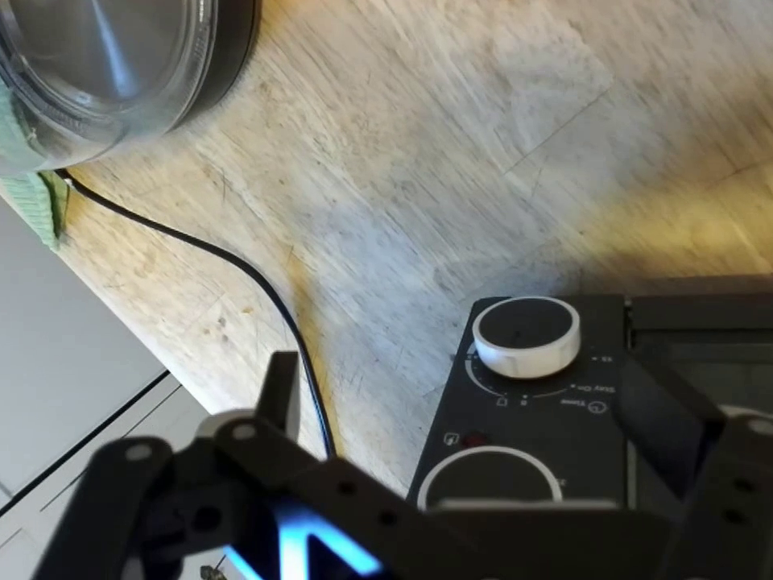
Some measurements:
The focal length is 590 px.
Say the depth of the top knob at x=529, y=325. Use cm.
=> It's roughly 23.7 centimetres from the lens.
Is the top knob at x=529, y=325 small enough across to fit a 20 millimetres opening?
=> no
